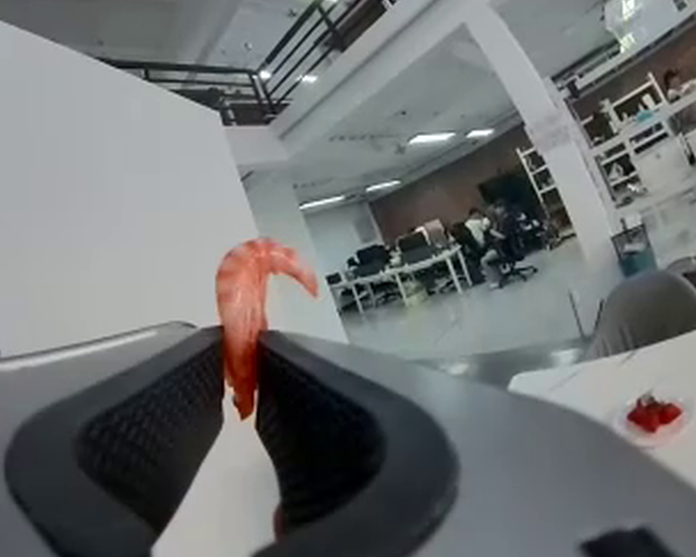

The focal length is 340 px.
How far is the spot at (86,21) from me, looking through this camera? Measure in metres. Approximately 3.28 metres.
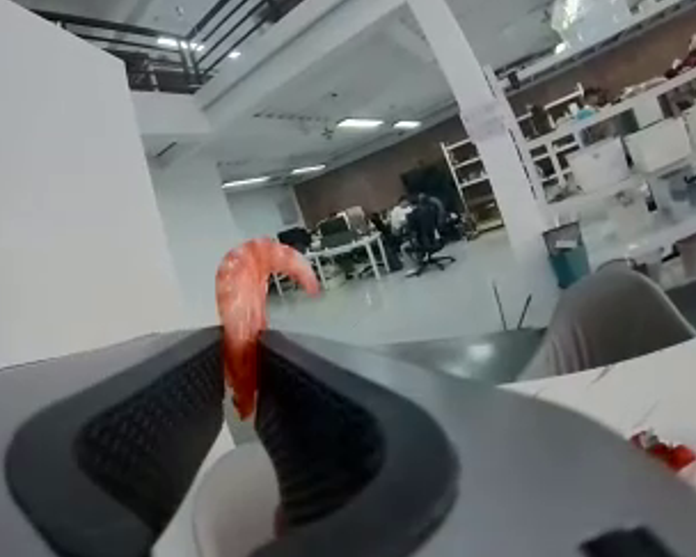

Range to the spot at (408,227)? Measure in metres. Looks like 6.40 metres.
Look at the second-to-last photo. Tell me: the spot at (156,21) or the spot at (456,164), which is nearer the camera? The spot at (156,21).
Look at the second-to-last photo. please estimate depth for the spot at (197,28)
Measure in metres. It's roughly 4.14 metres from the lens.
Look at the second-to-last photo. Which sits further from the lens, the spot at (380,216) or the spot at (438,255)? Looks like the spot at (380,216).
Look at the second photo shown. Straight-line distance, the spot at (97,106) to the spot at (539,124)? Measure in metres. I get 2.54 metres.
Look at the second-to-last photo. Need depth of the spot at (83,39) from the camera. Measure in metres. 3.60 metres.
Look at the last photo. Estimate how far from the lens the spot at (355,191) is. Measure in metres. Maybe 7.14 metres.
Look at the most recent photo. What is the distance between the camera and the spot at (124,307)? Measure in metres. Depth: 0.94 metres.
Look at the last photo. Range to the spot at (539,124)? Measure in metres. Estimated at 2.13 metres.
